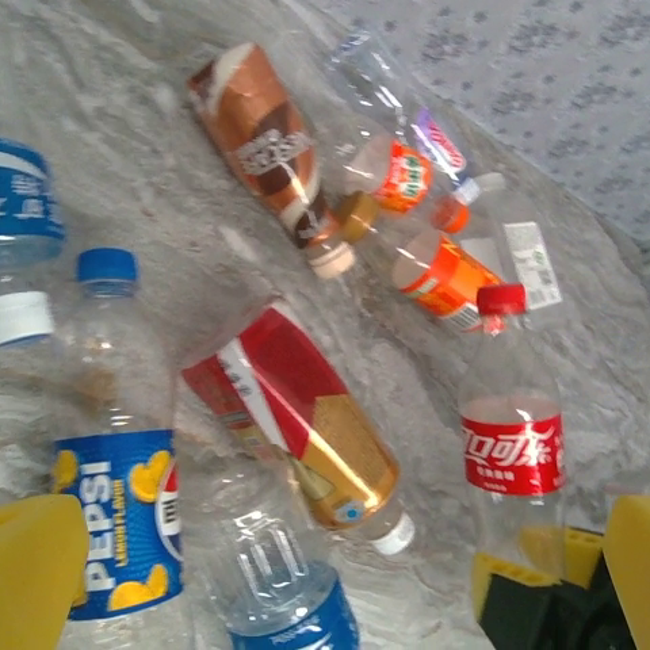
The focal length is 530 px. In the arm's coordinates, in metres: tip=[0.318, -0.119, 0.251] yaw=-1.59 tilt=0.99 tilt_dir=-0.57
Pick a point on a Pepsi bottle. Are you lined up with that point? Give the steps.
Pepsi bottle: at (114, 508)
Spot straight below the gripper: (58, 519)
Gap right in the picture ≈ 0.011 m
Gap up in the picture ≈ 0.005 m
Picture right, in the arm's axes = (cos(yaw), sin(yaw)) = (cos(-1.59), sin(-1.59)) = (-0.019, -1.000)
Picture up, in the arm's axes = (-sin(yaw), cos(yaw)) = (1.000, -0.019)
Move = gap right × picture right + gap up × picture up = 0.011 × (-0.019, -1.000) + 0.005 × (1.000, -0.019) = (0.005, -0.011) m
New position = tip + move = (0.318, -0.119) + (0.005, -0.011) = (0.323, -0.130) m
Distance to move = √(0.005² + (-0.011)²) = 0.012 m
Lined up (within 0.02 m)? 0.012 < 0.02, so yes
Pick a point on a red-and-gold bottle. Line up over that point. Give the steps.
Red-and-gold bottle: at (304, 420)
Spot straight below the gripper: (58, 519)
Gap right in the picture ≈ 0.106 m
Gap up in the picture ≈ 0.053 m
Picture right, in the arm's axes = (cos(yaw), sin(yaw)) = (cos(-1.59), sin(-1.59)) = (-0.019, -1.000)
Picture up, in the arm's axes = (-sin(yaw), cos(yaw)) = (1.000, -0.019)
Move = gap right × picture right + gap up × picture up = 0.106 × (-0.019, -1.000) + 0.053 × (1.000, -0.019) = (0.051, -0.107) m
New position = tip + move = (0.318, -0.119) + (0.051, -0.107) = (0.369, -0.226) m
Distance to move = √(0.051² + (-0.107)²) = 0.119 m
Lined up before the move (within 0.02 m)? 0.119 ≥ 0.02, so no
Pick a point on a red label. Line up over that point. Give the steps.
Red label: at (513, 434)
Spot straight below the gripper: (58, 519)
Gap right in the picture ≈ 0.217 m
Gap up in the picture ≈ 0.048 m
Picture right, in the arm's axes = (cos(yaw), sin(yaw)) = (cos(-1.59), sin(-1.59)) = (-0.019, -1.000)
Picture up, in the arm's axes = (-sin(yaw), cos(yaw)) = (1.000, -0.019)
Move = gap right × picture right + gap up × picture up = 0.217 × (-0.019, -1.000) + 0.048 × (1.000, -0.019) = (0.044, -0.218) m
New position = tip + move = (0.318, -0.119) + (0.044, -0.218) = (0.362, -0.337) m
Distance to move = √(0.044² + (-0.218)²) = 0.222 m
Lined up before the move (within 0.02 m)? 0.222 ≥ 0.02, so no
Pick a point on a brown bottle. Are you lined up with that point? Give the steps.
Brown bottle: at (262, 136)
Spot straight below the gripper: (58, 519)
Gap right in the picture ≈ 0.072 m
Gap up in the picture ≈ 0.233 m
Picture right, in the arm's axes = (cos(yaw), sin(yaw)) = (cos(-1.59), sin(-1.59)) = (-0.019, -1.000)
Picture up, in the arm's axes = (-sin(yaw), cos(yaw)) = (1.000, -0.019)
Move = gap right × picture right + gap up × picture up = 0.072 × (-0.019, -1.000) + 0.233 × (1.000, -0.019) = (0.232, -0.076) m
New position = tip + move = (0.318, -0.119) + (0.232, -0.076) = (0.550, -0.195) m
Distance to move = √(0.232² + (-0.076)²) = 0.244 m
Lined up (within 0.02 m)? 0.244 ≥ 0.02, so no
